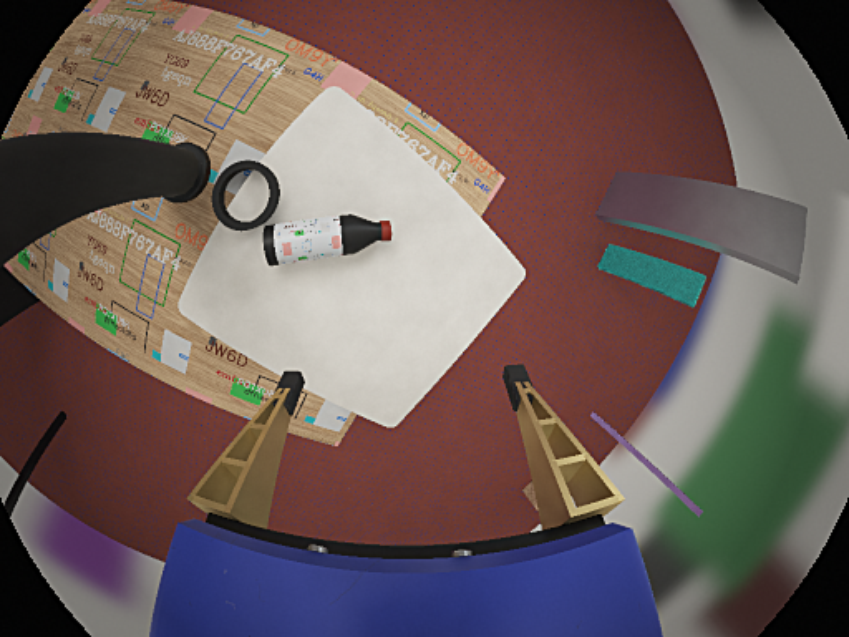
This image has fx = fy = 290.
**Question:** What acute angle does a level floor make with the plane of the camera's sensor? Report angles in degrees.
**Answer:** around 30°

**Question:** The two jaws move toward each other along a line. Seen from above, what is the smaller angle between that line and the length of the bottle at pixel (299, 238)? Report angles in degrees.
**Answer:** around 0°

